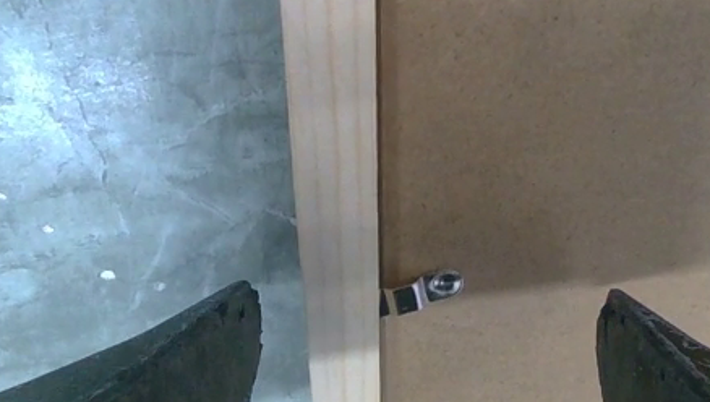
[request] depth of the small metal clip at [433, 290]
Tell me briefly.
[reply] About 16.3 centimetres.
[request] Tell me the distance from the viewpoint to the spot at [89, 111]. Answer in a sentence.
[reply] The depth is 14.2 centimetres.
[request] distance camera the spot at [203, 368]
Tell me briefly.
[reply] 11.8 centimetres.
[request] distance camera the spot at [252, 284]
Tell me briefly.
[reply] About 16.0 centimetres from the camera.
[request] depth of the spot at [339, 154]
Tell me briefly.
[reply] Around 13.7 centimetres.
[request] Check whether the distance from the camera to the spot at [112, 88] exceeds 30 centimetres. Write 1 for yes and 0 for no.
[reply] 0
[request] Compute the norm of the vector from the spot at [203, 368] to the small metal clip at [433, 290]. Answer in a sentence.
[reply] It comes to 6.3 centimetres.
